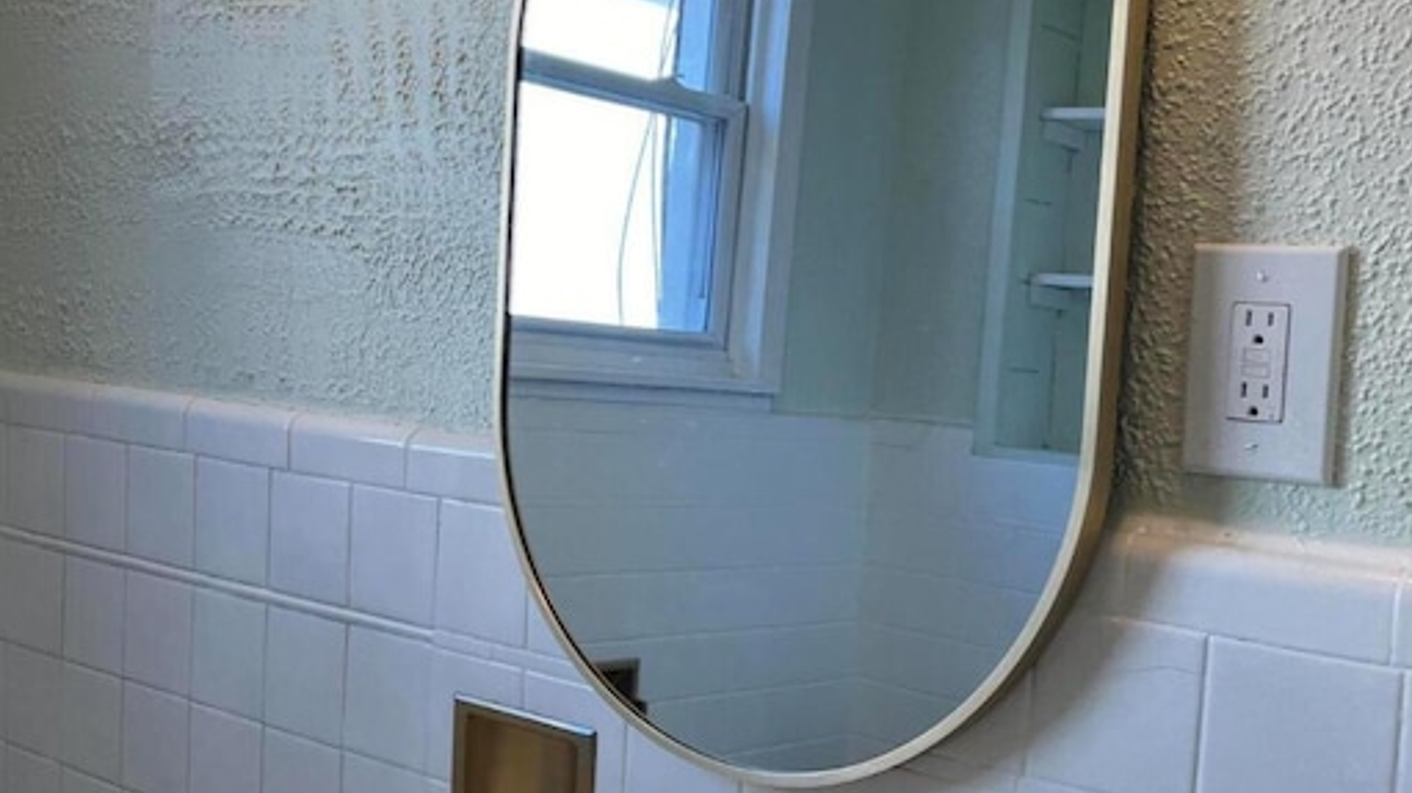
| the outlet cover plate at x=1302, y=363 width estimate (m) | 0.074 |
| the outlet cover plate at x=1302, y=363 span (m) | 0.116 |
